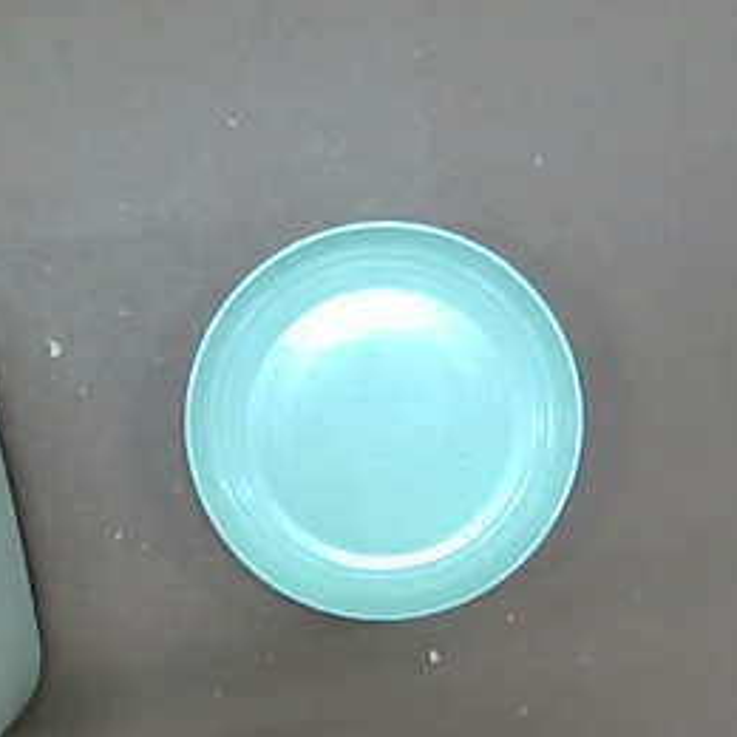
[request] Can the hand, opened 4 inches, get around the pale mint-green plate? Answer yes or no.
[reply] No
